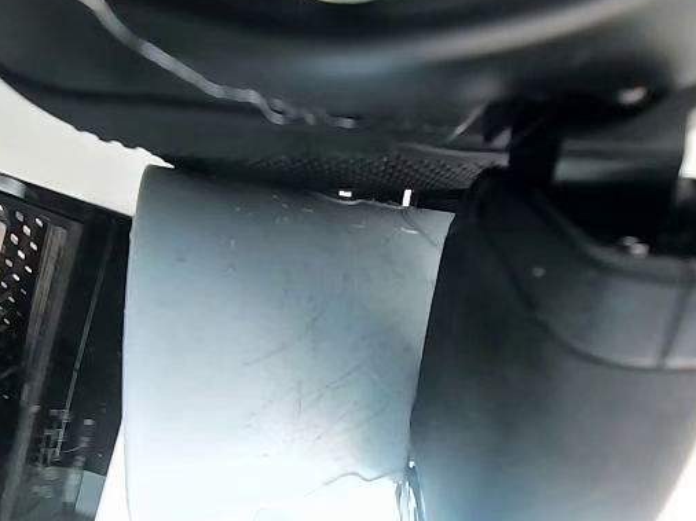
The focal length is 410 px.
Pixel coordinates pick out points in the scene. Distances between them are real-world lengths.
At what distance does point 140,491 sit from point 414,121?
0.080 meters

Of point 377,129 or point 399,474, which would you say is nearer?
point 377,129

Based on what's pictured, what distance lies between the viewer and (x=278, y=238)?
0.082 metres

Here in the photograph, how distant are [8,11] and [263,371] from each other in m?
0.060

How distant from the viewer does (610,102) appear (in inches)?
1.90

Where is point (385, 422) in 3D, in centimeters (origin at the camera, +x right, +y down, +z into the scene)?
(0.8, 3.3, 8.1)

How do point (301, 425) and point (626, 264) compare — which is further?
point (301, 425)

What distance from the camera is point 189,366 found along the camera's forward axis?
7.3 cm

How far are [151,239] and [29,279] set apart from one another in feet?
1.700

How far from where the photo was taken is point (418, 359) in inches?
3.26

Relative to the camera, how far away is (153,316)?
2.87 inches

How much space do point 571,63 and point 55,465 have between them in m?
0.633

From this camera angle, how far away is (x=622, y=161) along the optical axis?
4.8 cm

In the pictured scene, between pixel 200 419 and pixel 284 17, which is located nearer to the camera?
pixel 284 17

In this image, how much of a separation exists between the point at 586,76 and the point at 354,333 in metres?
0.055

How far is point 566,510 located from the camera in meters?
0.053

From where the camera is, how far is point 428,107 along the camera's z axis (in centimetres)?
5.2

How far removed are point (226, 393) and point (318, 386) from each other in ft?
0.057

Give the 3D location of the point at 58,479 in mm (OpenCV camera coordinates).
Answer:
(-352, 266, 476)

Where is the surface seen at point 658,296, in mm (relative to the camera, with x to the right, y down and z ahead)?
(31, 4, 41)

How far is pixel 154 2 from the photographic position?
4.1 cm
